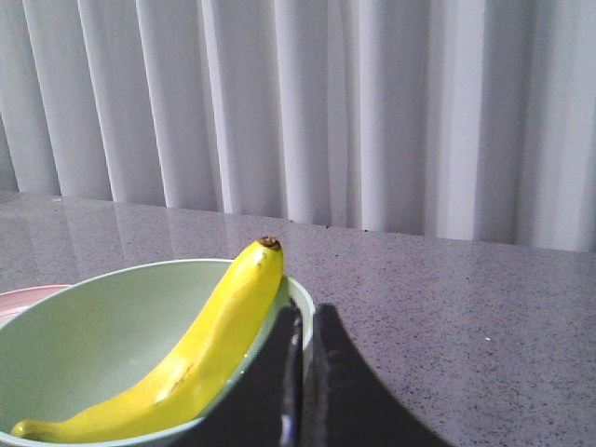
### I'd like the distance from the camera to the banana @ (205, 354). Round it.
30 centimetres

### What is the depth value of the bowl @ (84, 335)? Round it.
34 centimetres

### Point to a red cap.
not visible

